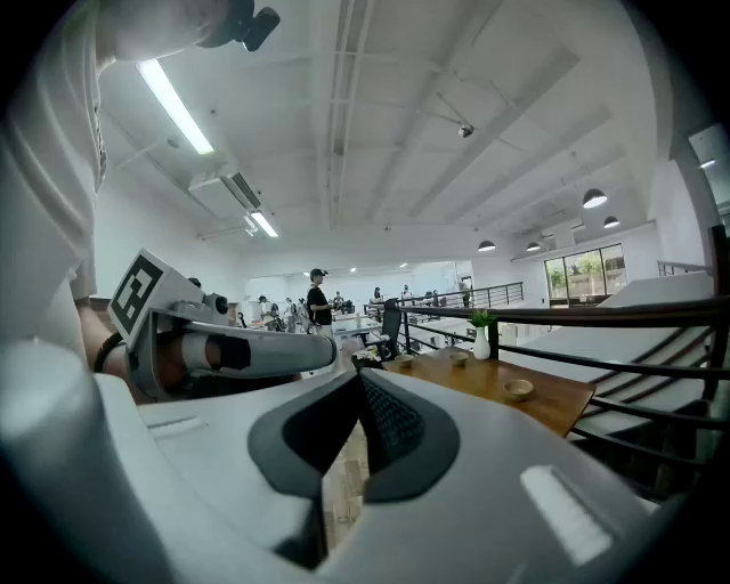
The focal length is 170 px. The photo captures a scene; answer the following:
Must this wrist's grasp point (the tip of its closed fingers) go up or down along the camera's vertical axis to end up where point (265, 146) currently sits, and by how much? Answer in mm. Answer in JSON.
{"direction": "up", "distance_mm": 2132}

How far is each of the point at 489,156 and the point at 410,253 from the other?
364.4 cm

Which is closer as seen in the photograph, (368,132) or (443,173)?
(368,132)

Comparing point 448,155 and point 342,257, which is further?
point 342,257

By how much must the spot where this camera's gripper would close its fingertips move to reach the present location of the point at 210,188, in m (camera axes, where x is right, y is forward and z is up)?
(-2.044, 1.653, 1.368)

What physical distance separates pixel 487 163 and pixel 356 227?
155.74 inches

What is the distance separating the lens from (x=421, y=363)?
41.82 inches

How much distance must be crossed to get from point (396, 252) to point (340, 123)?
420.7 cm

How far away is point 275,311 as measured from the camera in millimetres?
5049

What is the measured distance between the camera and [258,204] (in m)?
2.422

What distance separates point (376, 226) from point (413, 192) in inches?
66.22

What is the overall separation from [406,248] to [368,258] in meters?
1.348

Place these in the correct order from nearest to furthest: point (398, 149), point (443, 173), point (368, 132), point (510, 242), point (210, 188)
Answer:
point (210, 188) → point (368, 132) → point (398, 149) → point (443, 173) → point (510, 242)

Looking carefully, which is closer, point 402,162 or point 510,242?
point 402,162

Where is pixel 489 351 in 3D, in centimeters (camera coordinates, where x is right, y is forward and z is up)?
(80.5, 89.3, -41.8)

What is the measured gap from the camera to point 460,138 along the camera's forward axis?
7.681 ft

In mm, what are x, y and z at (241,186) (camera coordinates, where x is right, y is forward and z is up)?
(-1582, 1871, 1308)

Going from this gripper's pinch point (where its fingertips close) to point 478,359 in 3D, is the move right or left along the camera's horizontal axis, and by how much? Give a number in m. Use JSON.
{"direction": "right", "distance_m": 0.746}

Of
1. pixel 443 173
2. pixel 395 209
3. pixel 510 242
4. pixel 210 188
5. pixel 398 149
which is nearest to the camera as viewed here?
pixel 210 188

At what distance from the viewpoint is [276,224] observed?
4.444 metres

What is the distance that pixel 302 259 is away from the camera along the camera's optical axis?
5227 mm

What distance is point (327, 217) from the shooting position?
4468mm

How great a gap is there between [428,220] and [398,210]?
1218 millimetres

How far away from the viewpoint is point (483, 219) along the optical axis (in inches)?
206.09

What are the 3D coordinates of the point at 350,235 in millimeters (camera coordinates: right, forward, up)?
(-296, 5396, 1557)

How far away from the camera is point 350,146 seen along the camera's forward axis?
2.493m

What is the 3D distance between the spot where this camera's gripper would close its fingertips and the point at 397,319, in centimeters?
209.3
